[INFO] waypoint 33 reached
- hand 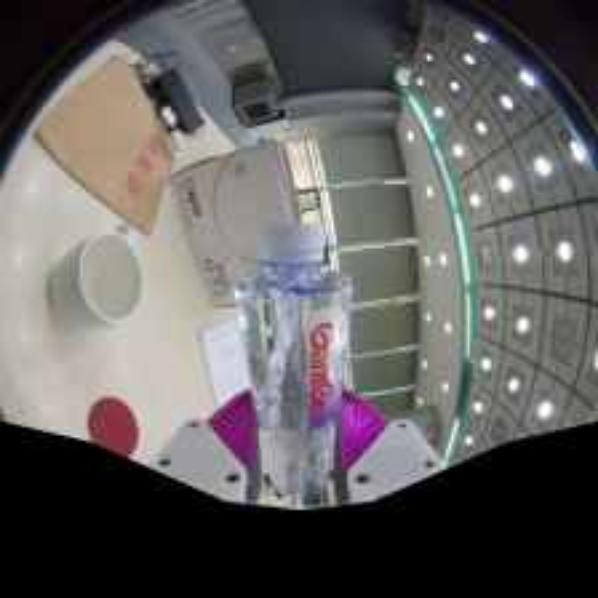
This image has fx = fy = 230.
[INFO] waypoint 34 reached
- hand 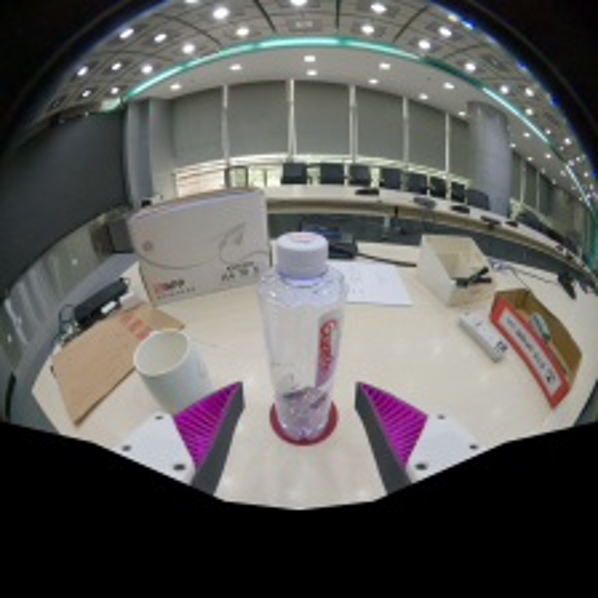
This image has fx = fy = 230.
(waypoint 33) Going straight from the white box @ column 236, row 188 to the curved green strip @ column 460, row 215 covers 3.45 meters.
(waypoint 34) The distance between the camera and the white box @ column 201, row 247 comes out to 0.47 meters.
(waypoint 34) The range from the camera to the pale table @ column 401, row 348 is 0.38 meters.
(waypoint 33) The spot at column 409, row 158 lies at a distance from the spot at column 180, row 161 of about 5.07 meters.
